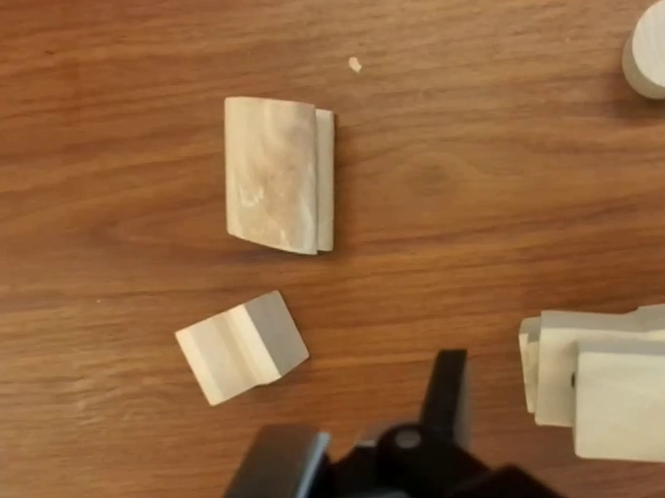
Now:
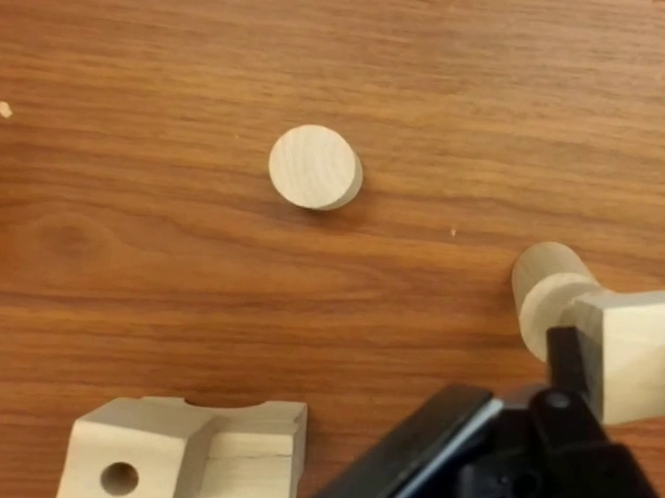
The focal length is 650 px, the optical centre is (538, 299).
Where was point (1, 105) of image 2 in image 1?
[351, 60]
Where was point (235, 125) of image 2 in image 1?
[565, 27]
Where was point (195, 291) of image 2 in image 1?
[552, 208]
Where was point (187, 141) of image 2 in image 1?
[522, 55]
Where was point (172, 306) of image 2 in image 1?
[533, 227]
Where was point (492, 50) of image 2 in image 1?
out of view
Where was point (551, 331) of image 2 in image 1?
moved
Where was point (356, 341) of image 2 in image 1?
out of view
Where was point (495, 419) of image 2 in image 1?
on the gripper
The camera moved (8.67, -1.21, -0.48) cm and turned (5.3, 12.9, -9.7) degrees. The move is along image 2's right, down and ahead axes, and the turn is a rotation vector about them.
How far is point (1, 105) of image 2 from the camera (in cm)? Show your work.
In image 1: (351, 60)
Lens distortion: small
With the camera's turn undone = (351, 60) rotated by (-5.3, -12.9, 9.7) degrees = (231, 66)
Parallax in x = 231 - 1 = 230 px
Pixels from centre = 231 - 538 = -307 px
Depth = (focal length * move right - pixels from centre * move ahead) / parallax = (650 * 8.67 - (-307) * (-0.48)) / 230 = (5635.5 - 147.36) / 230 = 5488.14 / 230 = 23.9 cm
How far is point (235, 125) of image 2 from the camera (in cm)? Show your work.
In image 1: (565, 27)
Lens distortion: small
With the camera's turn undone = (565, 27) rotated by (-5.3, -12.9, 9.7) degrees = (459, 89)
Parallax in x = 459 - 235 = 224 px
Pixels from centre = 459 - 538 = -79 px
Depth = (focal length * move right - pixels from centre * move ahead) / parallax = (650 * 8.67 - (-79) * (-0.48)) / 224 = (5635.5 - 37.92) / 224 = 5597.58 / 224 = 25.0 cm
